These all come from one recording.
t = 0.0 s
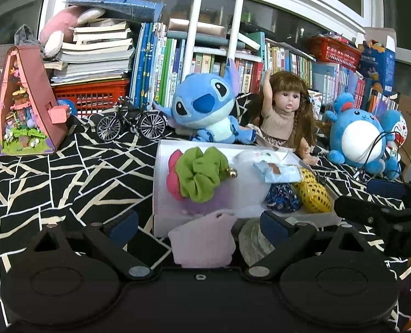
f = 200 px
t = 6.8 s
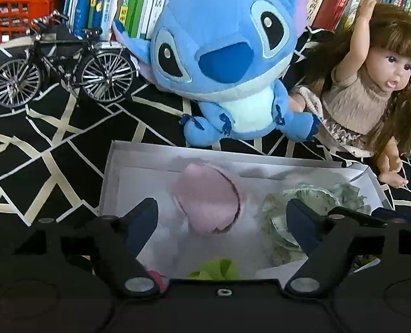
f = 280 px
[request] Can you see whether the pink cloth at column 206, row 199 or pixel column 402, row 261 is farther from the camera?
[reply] the pink cloth at column 206, row 199
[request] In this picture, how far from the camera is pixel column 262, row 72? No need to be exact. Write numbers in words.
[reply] twenty-four centimetres
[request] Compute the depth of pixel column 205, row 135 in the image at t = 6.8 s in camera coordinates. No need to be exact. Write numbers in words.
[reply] thirty centimetres
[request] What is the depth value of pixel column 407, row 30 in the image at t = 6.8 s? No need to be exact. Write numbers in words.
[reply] twenty-four centimetres
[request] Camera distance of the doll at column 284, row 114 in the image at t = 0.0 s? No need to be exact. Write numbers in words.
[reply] forty-nine centimetres
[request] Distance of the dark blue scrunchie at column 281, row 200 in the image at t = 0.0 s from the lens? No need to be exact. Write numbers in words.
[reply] twenty-eight centimetres
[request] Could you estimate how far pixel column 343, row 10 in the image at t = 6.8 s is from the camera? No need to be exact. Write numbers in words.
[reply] thirty-one centimetres
